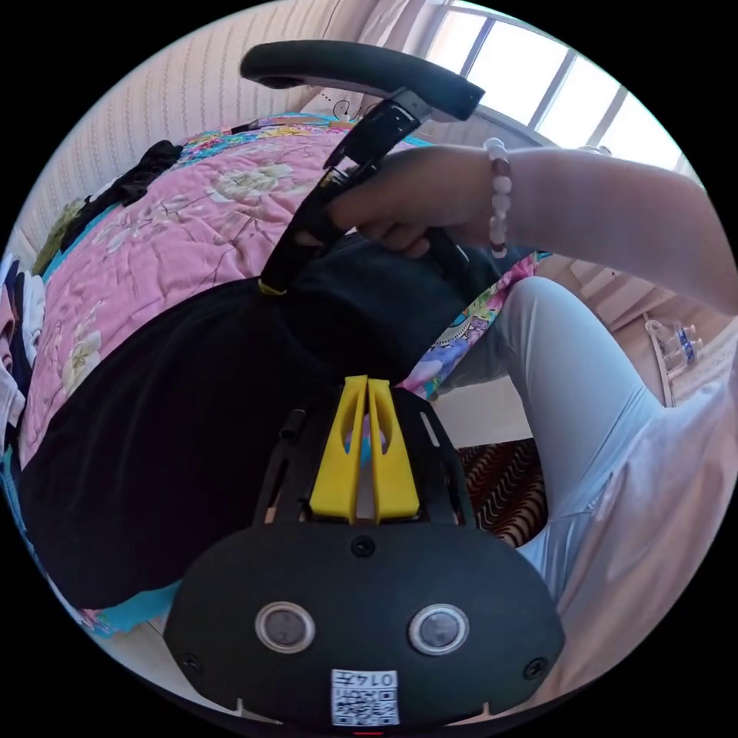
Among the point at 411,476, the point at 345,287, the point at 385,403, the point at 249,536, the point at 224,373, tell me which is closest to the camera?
the point at 249,536

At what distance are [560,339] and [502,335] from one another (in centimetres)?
11.3

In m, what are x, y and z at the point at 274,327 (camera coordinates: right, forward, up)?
(-0.077, 0.158, 0.038)

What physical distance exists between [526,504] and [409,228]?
33.8cm

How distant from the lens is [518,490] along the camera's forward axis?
0.246 meters

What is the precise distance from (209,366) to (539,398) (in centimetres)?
37.2

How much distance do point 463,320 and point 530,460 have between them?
9.59 inches

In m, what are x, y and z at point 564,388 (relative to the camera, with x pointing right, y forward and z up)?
(0.248, 0.211, -0.015)

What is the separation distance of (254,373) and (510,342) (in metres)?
0.367

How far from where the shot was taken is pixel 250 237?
0.197 metres

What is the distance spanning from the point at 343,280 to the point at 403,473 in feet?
0.549

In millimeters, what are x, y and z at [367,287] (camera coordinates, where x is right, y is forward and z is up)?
(-4, 184, 80)

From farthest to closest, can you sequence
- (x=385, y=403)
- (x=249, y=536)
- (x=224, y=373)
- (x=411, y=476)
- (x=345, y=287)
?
1. (x=345, y=287)
2. (x=224, y=373)
3. (x=385, y=403)
4. (x=411, y=476)
5. (x=249, y=536)

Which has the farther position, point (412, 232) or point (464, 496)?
point (412, 232)

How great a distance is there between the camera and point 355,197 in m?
0.099

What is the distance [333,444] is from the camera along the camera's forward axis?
0.081 m

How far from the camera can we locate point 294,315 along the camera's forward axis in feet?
0.546

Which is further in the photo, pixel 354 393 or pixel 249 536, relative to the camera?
pixel 354 393

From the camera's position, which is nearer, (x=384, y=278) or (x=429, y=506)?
(x=429, y=506)

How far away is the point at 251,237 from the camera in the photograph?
19.6 centimetres

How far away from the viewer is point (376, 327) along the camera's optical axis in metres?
0.173

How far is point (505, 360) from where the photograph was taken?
0.340 m

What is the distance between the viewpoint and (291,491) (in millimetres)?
63
